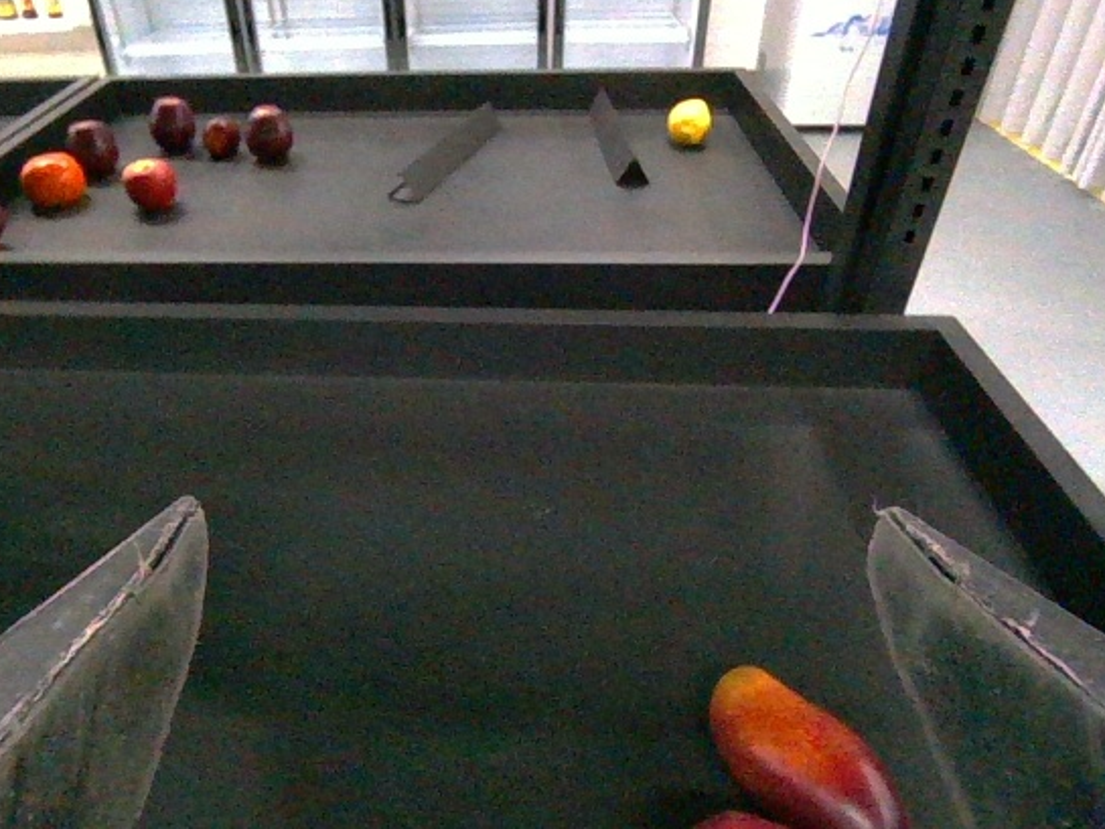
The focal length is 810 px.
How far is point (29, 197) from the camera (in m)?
1.177
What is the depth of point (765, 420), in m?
0.758
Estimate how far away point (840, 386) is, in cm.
79.3
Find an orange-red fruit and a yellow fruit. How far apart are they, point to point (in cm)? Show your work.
Orange-red fruit: at (801, 748), depth: about 44.9 cm
Yellow fruit: at (690, 122), depth: about 130.2 cm
Offset in the image plane: about 61.8 cm
Depth offset = 130.2 - 44.9 = 85.3 cm
Total distance = sqrt(offset in the image plane^2 + depth offset^2) = sqrt(61.8^2 + 85.3^2) = 105.3 cm
